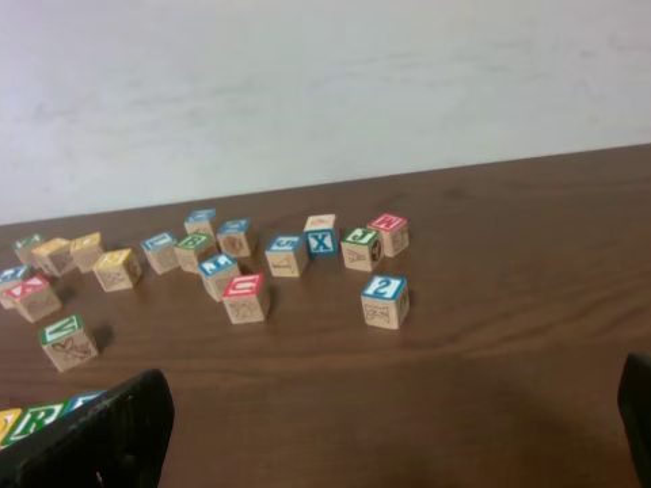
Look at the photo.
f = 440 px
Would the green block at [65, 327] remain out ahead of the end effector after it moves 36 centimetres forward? no
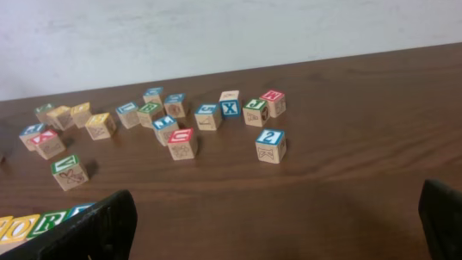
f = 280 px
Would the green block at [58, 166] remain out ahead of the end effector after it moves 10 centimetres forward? yes
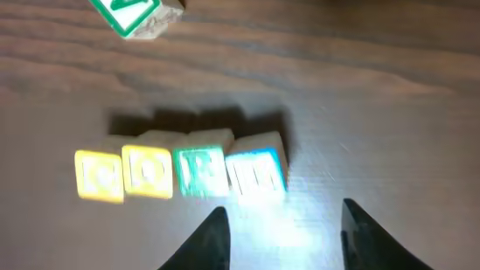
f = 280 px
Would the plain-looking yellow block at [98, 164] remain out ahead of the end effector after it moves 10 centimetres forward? no
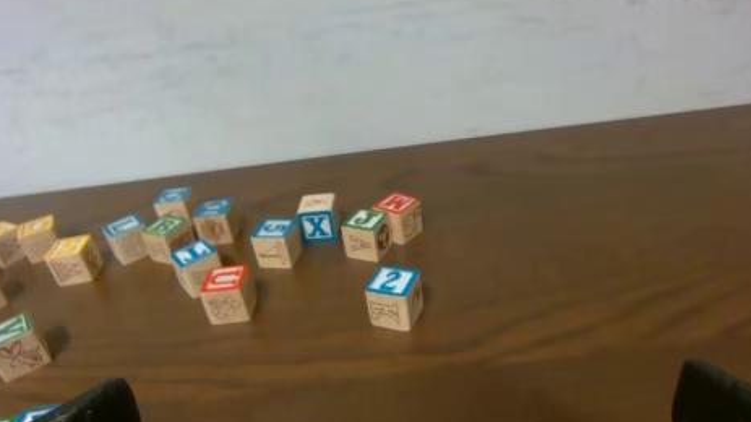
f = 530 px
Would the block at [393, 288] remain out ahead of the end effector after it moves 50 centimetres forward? no
